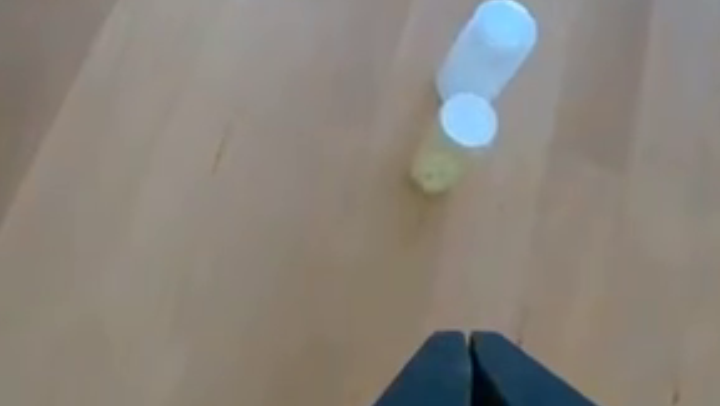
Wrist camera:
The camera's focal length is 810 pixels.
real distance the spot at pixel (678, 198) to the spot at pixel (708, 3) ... 146mm.
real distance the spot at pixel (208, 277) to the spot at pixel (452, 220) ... 125mm.
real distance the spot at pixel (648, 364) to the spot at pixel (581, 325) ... 41mm.
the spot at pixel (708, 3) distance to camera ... 512mm.
